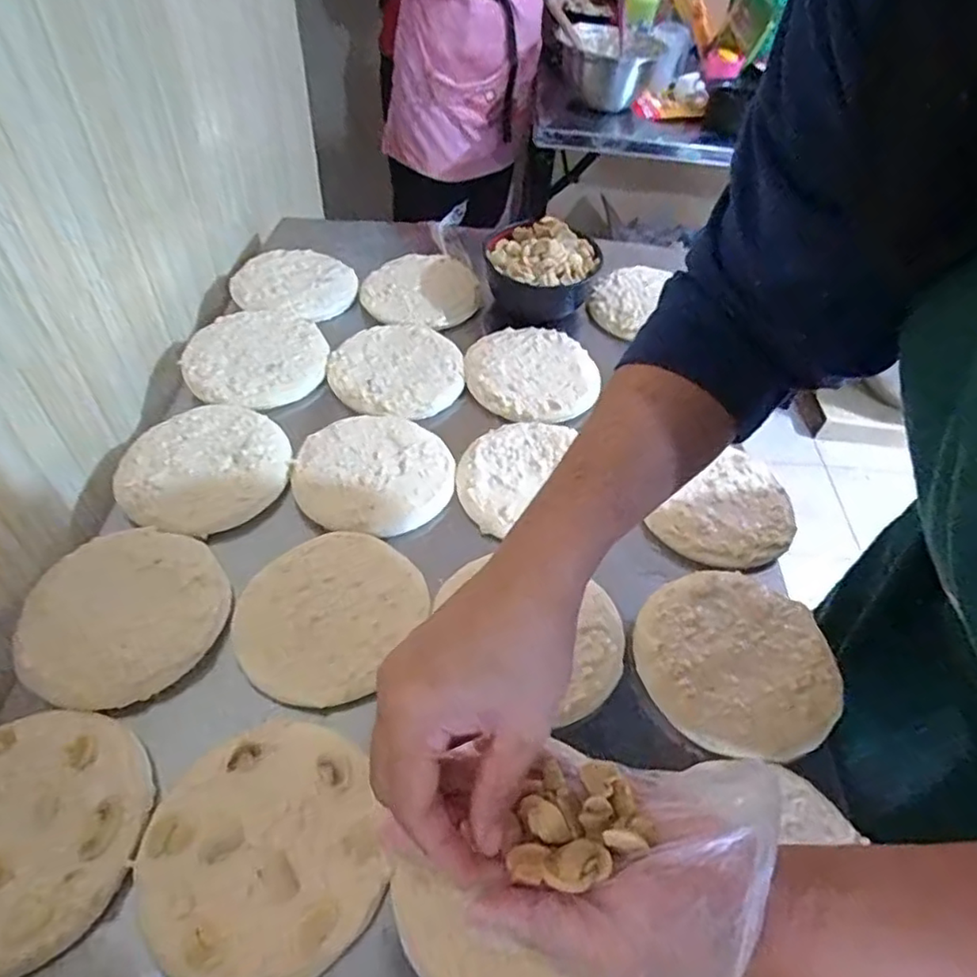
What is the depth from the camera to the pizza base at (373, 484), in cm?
58.7
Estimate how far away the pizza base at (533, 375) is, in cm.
70.1
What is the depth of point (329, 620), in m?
0.482
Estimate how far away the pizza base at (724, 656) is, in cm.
48.1
